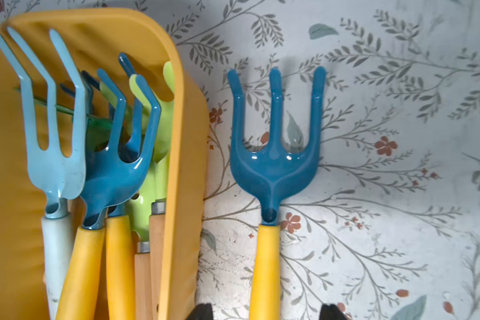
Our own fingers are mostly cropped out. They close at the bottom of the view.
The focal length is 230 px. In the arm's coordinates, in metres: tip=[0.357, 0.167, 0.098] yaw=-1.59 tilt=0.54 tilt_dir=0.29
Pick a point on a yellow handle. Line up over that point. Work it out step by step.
Yellow handle: pixel (265, 287)
Where the gripper would land: (290, 259)
Gap right in the picture: about -0.018 m
Gap up in the picture: about -0.015 m
Picture right, in the arm's axes = (cos(yaw), sin(yaw)) = (cos(-1.59), sin(-1.59)) = (-0.019, -1.000)
Picture up, in the arm's axes = (-sin(yaw), cos(yaw)) = (1.000, -0.019)
Move = gap right * picture right + gap up * picture up = -0.018 * (-0.019, -1.000) + (-0.015) * (1.000, -0.019) = (-0.015, 0.018) m
Goal = tip + move = (0.357, 0.167) + (-0.015, 0.018) = (0.342, 0.185) m
Length of the move = sqrt((-0.015)^2 + 0.018^2) = 0.023 m
Lined up to begin with (within 0.02 m)? 0.023 >= 0.02, so no
